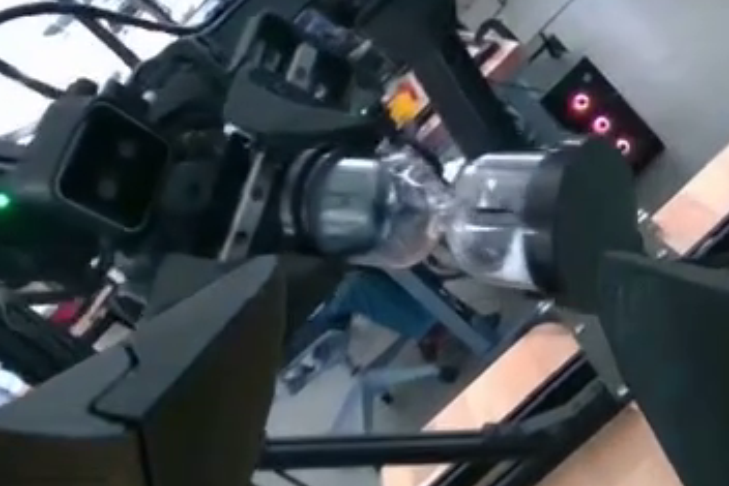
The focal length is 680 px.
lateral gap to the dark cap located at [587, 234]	right: 0.038 m
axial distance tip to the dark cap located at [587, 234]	0.053 m
